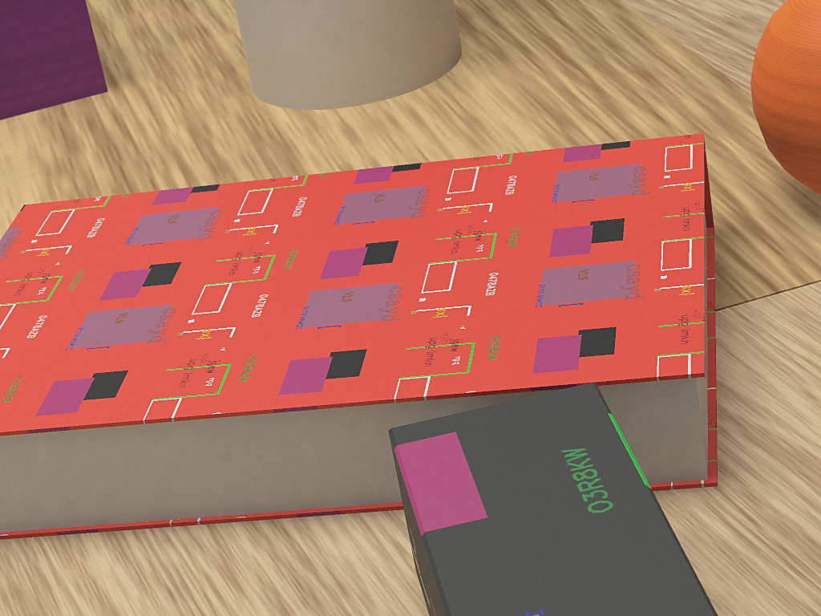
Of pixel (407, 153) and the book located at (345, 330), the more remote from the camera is pixel (407, 153).
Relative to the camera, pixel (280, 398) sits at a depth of 47cm.
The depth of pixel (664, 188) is 54cm.
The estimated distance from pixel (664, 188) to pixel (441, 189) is 6cm.
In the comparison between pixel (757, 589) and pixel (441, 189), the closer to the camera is pixel (757, 589).
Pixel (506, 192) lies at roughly 55cm from the camera.
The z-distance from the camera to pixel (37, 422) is 48cm.
